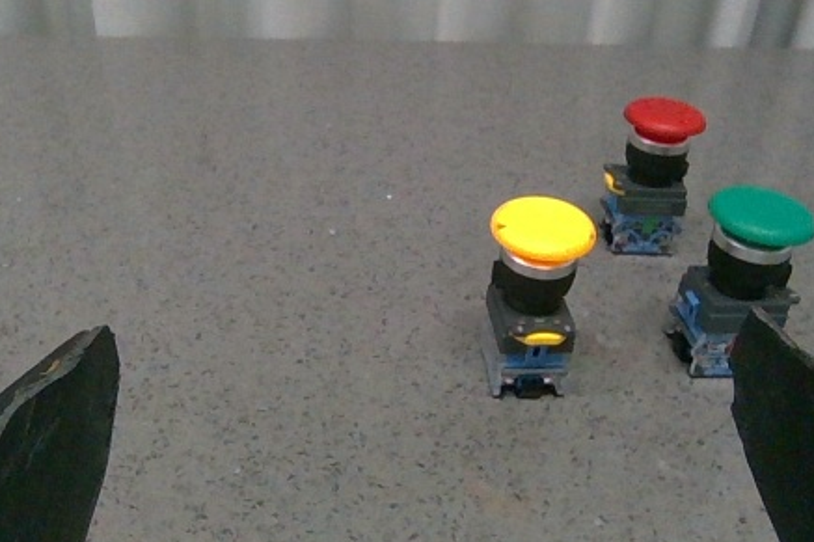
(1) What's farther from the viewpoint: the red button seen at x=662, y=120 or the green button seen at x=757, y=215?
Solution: The red button
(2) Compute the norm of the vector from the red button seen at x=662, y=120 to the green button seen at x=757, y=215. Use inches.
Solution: 3.2 inches
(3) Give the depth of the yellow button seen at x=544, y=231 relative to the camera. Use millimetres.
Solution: 273 millimetres
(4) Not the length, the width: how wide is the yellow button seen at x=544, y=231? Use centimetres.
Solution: 3.8 centimetres
